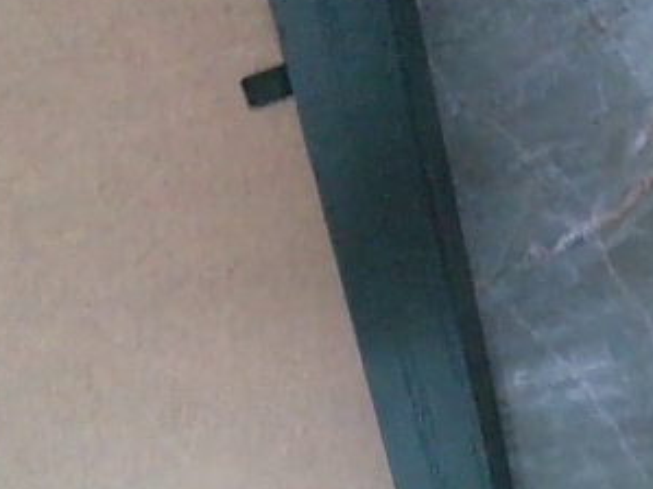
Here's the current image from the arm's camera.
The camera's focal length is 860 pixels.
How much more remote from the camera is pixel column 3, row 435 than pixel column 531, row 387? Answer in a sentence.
Pixel column 3, row 435 sits deeper in the scene than pixel column 531, row 387, by 23 mm.
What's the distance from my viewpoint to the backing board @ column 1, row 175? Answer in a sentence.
The depth of the backing board @ column 1, row 175 is 134 mm.
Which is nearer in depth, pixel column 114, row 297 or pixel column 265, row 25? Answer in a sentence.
Measured from the camera, the closer of pixel column 114, row 297 and pixel column 265, row 25 is pixel column 265, row 25.
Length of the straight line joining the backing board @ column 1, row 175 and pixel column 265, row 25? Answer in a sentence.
Measured in 3D, the distance from the backing board @ column 1, row 175 to pixel column 265, row 25 is 47 mm.
